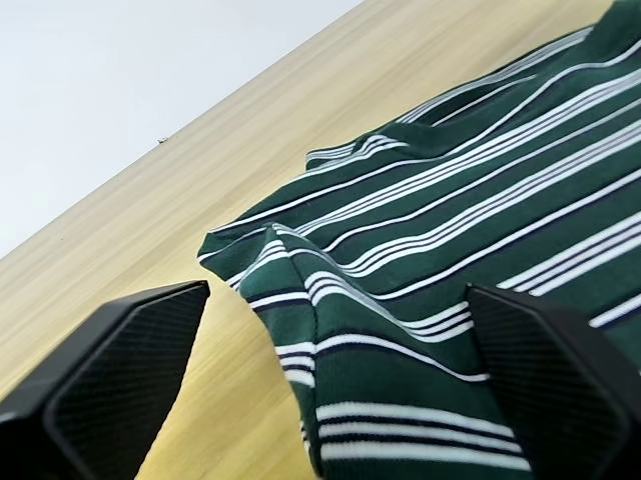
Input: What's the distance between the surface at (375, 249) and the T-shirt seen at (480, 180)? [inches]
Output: 2.4 in.
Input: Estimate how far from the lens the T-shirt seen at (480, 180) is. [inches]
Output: 5.7 in.
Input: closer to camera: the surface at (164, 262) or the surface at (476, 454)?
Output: The surface at (476, 454).
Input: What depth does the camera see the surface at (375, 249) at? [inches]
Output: 5.6 in.
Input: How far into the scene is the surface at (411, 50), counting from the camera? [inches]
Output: 13.7 in.
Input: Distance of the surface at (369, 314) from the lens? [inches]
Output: 3.6 in.
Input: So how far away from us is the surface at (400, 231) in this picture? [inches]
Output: 5.7 in.
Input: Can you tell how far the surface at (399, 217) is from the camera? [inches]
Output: 6.0 in.
